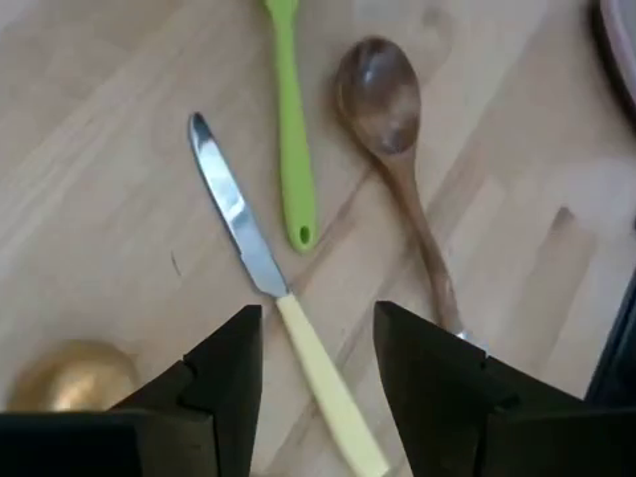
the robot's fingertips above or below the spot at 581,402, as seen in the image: above
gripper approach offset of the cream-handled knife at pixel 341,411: 0.100 meters
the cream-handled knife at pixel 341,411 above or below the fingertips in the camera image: below
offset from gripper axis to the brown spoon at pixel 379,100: 0.049 meters to the right and 0.049 meters up
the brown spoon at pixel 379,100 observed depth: 0.246 meters
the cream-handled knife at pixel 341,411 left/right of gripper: right
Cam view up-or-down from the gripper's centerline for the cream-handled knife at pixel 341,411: down
